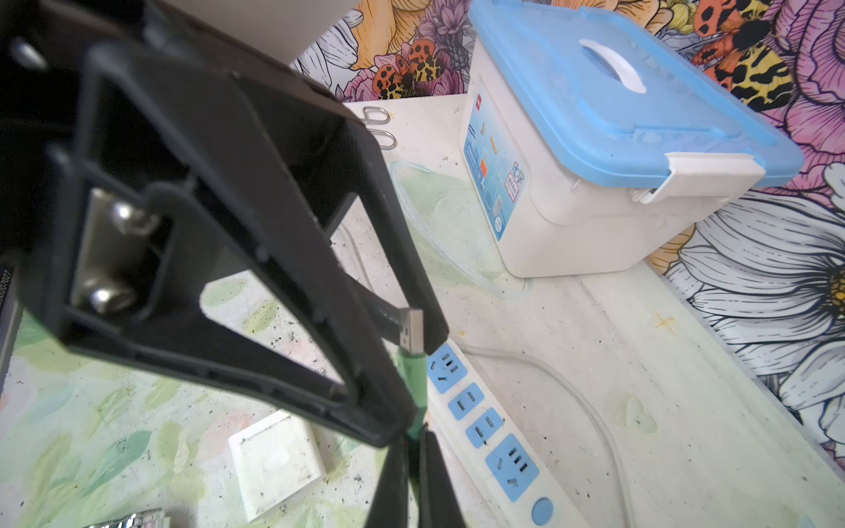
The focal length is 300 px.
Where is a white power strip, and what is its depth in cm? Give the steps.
Position in the image: (523, 493)
Edge pixels: (467, 471), (520, 432)
Size in pixels = √((520 - 467)² + (471 - 432)²) = 66 px
Actual size ≈ 5.5 cm
Distance = focal length · actual size / size in pixels = 300 · 5.5 / 66 = 25.0 cm
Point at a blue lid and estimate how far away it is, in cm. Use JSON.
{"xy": [611, 129], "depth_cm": 25.1}
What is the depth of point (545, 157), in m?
0.271
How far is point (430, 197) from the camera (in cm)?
43.7
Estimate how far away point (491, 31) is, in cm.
33.8
